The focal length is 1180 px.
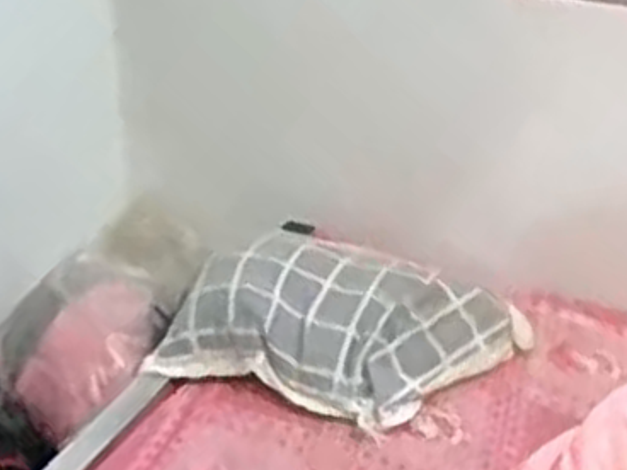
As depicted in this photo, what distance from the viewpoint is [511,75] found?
198.8 cm

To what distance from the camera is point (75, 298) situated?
1.757m

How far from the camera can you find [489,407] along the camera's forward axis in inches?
59.19

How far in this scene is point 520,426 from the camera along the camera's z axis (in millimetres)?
1466

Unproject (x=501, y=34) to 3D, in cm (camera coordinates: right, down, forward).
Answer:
(32.7, -34.8, 202.5)

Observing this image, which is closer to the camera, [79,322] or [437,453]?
[437,453]

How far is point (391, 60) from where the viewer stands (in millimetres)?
2090

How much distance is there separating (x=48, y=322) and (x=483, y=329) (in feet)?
2.150

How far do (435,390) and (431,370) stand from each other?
0.027 meters

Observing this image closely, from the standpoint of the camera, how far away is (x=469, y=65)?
6.755ft

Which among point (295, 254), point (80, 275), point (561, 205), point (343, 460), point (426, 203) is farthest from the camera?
point (426, 203)

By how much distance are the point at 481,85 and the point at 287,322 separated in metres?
0.727

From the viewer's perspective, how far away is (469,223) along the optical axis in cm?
209.7

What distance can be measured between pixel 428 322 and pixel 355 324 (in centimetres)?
10.1

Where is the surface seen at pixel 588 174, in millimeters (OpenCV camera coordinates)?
(465, -102, 1970)

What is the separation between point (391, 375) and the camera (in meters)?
1.519

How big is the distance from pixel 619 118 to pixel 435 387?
654 millimetres

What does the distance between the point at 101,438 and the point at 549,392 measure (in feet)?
1.839

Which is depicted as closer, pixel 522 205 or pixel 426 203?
pixel 522 205

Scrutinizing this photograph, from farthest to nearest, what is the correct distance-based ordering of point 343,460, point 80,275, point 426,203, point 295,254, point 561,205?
point 426,203 > point 561,205 > point 80,275 > point 295,254 > point 343,460

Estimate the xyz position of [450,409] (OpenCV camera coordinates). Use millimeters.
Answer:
(175, 221, 1504)

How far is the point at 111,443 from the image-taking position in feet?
4.791

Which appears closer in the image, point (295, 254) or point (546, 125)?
point (295, 254)
